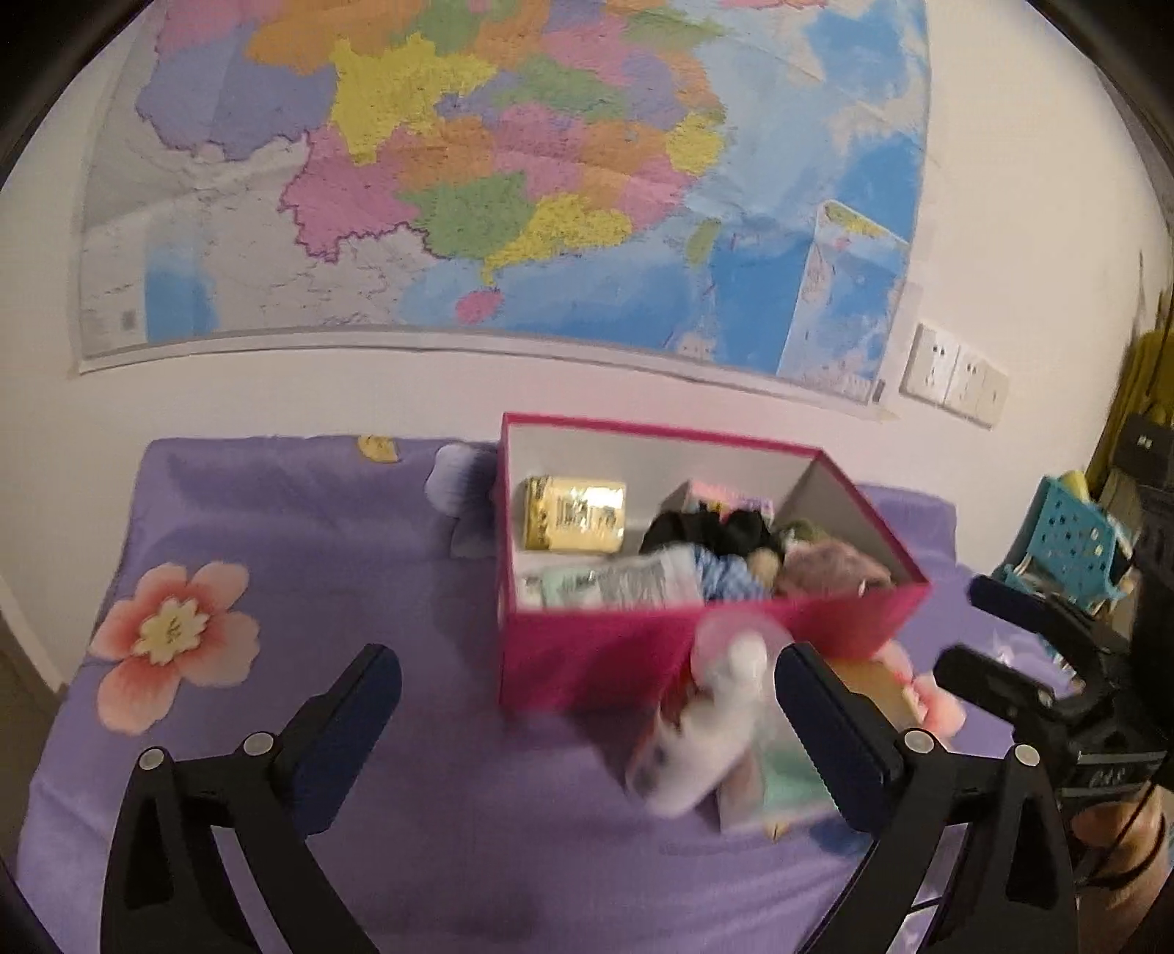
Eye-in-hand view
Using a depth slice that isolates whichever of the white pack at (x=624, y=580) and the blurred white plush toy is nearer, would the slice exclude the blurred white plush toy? no
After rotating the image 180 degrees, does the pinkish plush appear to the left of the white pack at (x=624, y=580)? yes
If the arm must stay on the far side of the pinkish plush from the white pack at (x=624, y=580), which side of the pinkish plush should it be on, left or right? right
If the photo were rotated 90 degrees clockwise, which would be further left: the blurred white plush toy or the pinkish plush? the blurred white plush toy
